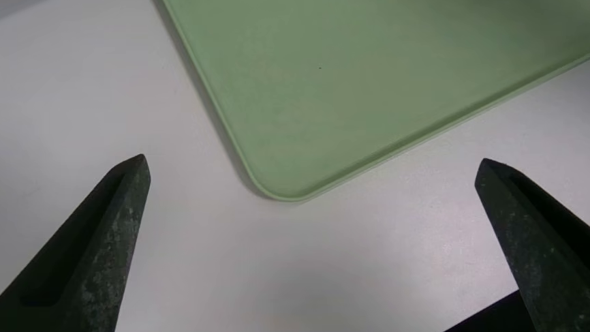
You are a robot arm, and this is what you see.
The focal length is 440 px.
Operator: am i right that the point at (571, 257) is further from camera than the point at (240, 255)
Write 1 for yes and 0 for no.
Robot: 0
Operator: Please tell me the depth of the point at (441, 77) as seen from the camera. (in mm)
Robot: About 364 mm from the camera.
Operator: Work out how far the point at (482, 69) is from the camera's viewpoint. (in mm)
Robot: 369 mm.
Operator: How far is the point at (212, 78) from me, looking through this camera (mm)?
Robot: It's roughly 340 mm from the lens.
